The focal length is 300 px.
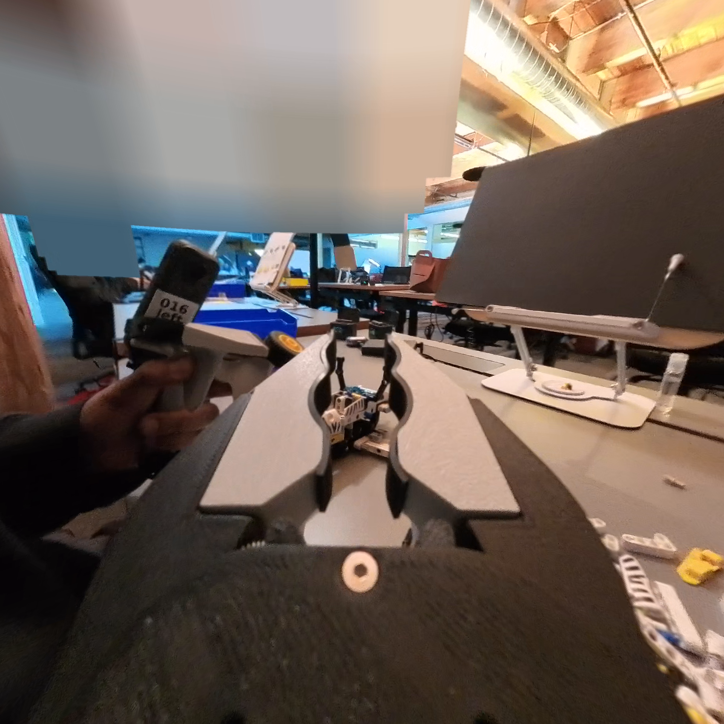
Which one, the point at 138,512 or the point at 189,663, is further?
the point at 138,512

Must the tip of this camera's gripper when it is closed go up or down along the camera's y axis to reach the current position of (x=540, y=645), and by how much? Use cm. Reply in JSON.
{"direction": "down", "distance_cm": 5.4}

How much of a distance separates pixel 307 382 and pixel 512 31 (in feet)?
11.95

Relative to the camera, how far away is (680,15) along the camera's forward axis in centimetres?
275.7

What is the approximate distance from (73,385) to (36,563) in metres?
3.00

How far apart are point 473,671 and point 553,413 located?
19.22 inches

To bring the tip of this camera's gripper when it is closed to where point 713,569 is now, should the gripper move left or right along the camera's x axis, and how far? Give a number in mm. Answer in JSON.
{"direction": "right", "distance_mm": 238}

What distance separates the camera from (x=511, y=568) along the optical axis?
5.0cm

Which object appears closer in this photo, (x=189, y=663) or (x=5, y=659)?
(x=189, y=663)

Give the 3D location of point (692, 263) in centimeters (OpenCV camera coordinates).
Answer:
(37.6, -11.3, 34.5)

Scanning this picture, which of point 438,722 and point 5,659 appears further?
point 5,659

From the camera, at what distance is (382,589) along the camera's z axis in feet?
0.16

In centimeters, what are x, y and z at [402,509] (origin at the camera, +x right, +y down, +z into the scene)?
(1.0, 3.8, 7.8)

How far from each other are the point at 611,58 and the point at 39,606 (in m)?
5.33

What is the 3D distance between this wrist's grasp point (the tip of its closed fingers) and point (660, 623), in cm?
23.5

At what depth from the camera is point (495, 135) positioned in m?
3.66

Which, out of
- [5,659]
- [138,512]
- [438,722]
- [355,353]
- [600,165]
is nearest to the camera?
[438,722]

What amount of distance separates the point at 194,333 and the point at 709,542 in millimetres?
408

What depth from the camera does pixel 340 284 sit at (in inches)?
119.33

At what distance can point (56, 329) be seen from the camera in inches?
161.46

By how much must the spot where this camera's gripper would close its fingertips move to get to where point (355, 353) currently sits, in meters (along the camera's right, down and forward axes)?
(-0.016, -0.007, 0.609)

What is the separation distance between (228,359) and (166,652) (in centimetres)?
23.2

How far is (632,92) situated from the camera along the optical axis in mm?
3978

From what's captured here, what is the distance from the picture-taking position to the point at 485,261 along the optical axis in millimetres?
546

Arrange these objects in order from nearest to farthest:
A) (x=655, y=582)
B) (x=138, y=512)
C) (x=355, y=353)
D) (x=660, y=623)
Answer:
(x=138, y=512) → (x=660, y=623) → (x=655, y=582) → (x=355, y=353)

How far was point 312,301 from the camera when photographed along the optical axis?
6.184 ft

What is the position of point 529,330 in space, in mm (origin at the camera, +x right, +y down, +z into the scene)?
(1152, -216, 2088)
